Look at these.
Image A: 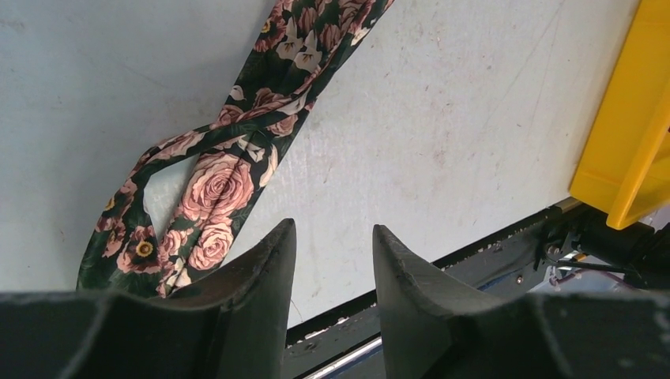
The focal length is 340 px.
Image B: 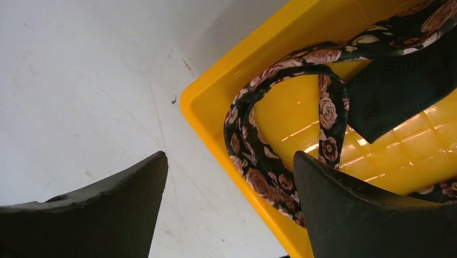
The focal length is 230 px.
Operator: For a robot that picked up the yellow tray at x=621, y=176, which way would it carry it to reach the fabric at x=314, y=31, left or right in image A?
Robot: left
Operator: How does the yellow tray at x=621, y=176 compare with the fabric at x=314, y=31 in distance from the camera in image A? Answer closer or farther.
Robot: farther
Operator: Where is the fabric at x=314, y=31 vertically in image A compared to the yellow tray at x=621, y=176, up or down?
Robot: up
